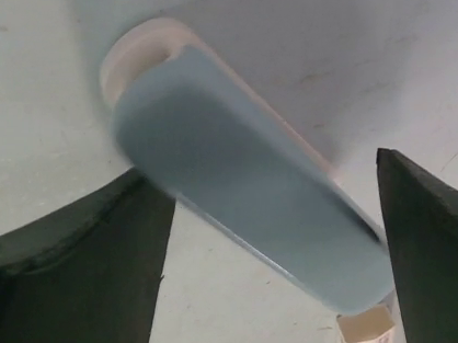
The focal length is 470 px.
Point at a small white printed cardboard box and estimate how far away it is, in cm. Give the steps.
Position in the image: (366, 329)
Edge pixels: (342, 339), (393, 333)
Size in the image = √((393 − 342)² + (339 − 333)²) = 51 px
Actual size ≈ 2.9 cm
Distance = focal length × actual size / size in the image = 470 × 2.9 / 51 = 26.7 cm
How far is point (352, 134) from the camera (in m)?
0.185
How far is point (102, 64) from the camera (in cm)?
12.6
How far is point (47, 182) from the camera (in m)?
0.140
